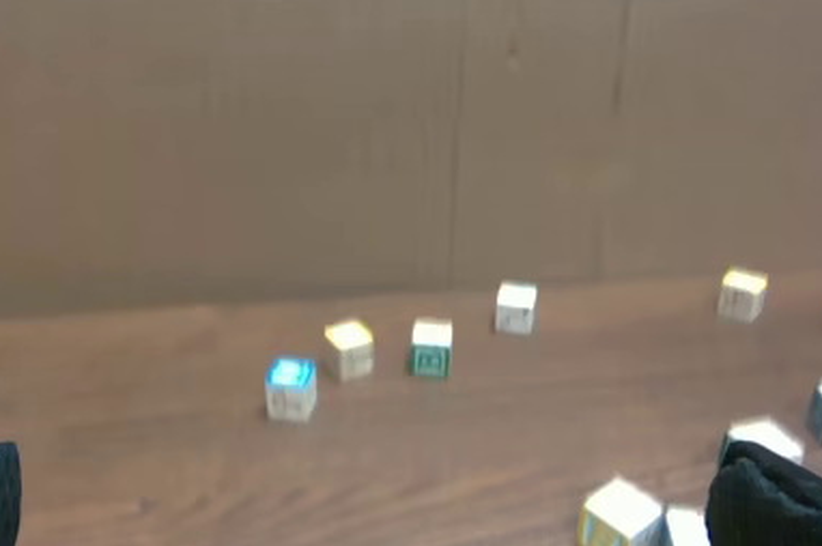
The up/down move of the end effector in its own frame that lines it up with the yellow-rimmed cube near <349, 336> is 238 mm down.
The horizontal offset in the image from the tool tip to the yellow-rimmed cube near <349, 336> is 10 mm to the right.
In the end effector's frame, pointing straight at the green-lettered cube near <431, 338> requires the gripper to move down.
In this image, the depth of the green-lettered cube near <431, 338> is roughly 536 mm.
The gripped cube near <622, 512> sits 336 mm from the gripper's fingertips.
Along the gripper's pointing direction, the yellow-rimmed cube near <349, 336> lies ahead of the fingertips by 379 mm.
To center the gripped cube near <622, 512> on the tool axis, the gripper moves 153 mm to the right and 225 mm down.
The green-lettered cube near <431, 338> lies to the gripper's right.
